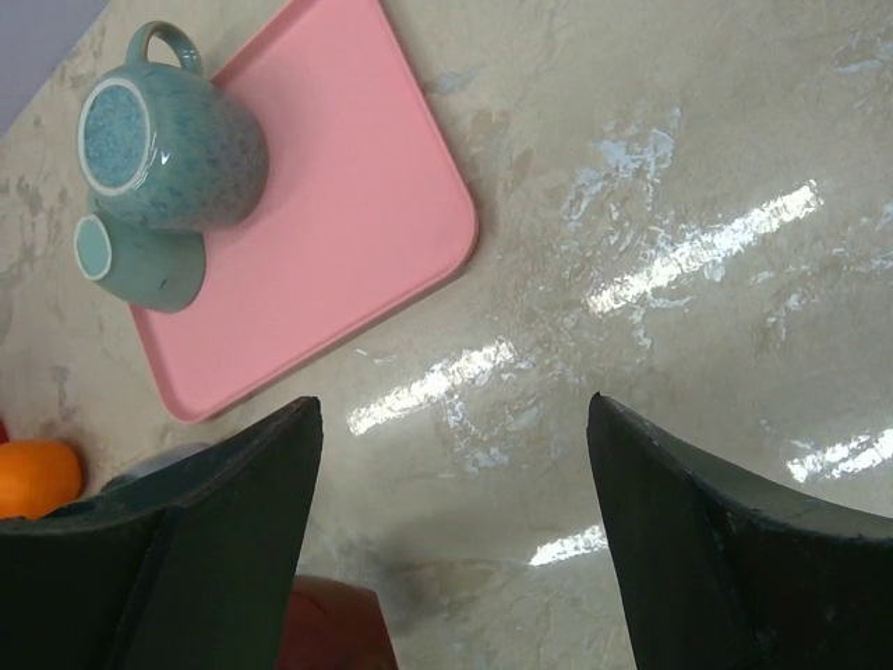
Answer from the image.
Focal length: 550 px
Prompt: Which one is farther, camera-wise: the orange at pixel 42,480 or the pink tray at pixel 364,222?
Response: the orange

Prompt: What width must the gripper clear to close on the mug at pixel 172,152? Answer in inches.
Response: 4.2 in

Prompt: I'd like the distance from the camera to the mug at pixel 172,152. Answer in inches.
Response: 12.8 in

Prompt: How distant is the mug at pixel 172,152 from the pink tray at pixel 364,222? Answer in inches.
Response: 4.7 in

